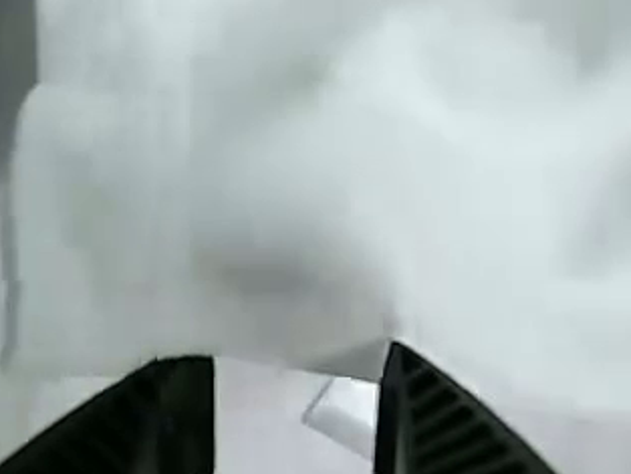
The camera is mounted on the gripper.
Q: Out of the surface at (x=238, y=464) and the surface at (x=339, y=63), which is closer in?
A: The surface at (x=339, y=63) is closest.
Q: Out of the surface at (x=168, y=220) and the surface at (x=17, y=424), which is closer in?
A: The surface at (x=168, y=220) is closest.
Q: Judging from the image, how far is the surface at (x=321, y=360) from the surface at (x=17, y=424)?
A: Straight line: 6.2 centimeters.
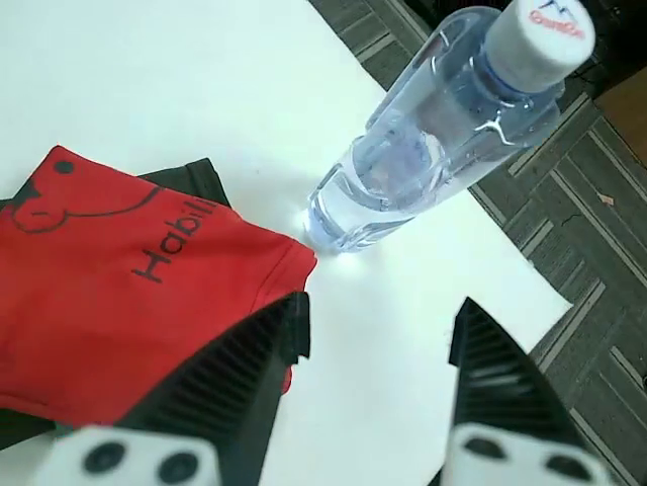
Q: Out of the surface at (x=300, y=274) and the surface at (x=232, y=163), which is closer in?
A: The surface at (x=300, y=274) is closest.
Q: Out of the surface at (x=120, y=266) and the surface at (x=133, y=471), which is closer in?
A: The surface at (x=133, y=471) is closest.
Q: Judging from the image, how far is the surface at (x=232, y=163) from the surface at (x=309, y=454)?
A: Straight line: 21.7 centimeters.
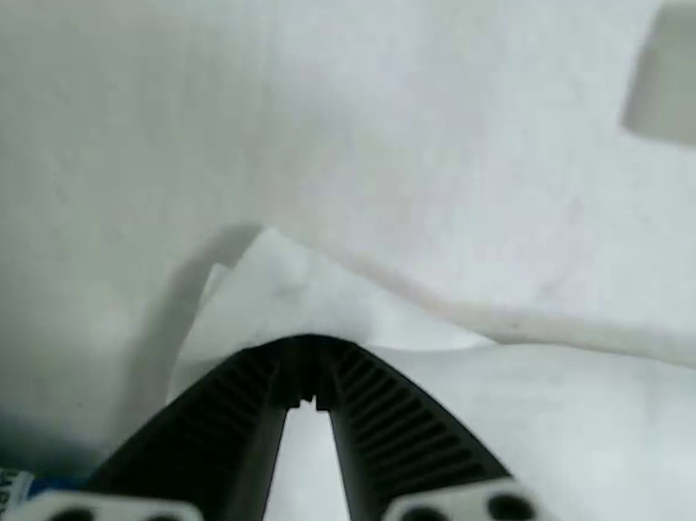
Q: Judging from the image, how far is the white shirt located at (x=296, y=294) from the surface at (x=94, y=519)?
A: Straight line: 6.1 centimeters.
